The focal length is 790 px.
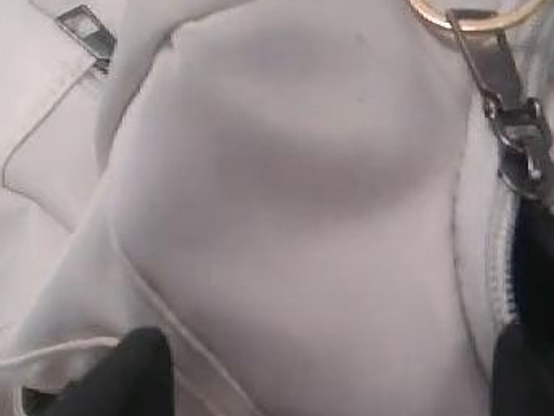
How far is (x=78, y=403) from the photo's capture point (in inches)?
3.72

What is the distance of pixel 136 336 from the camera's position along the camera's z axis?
0.113m

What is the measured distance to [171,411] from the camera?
4.48 inches

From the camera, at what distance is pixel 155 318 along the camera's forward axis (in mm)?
130

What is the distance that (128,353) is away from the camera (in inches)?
4.19

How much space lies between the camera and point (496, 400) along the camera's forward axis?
0.113 m
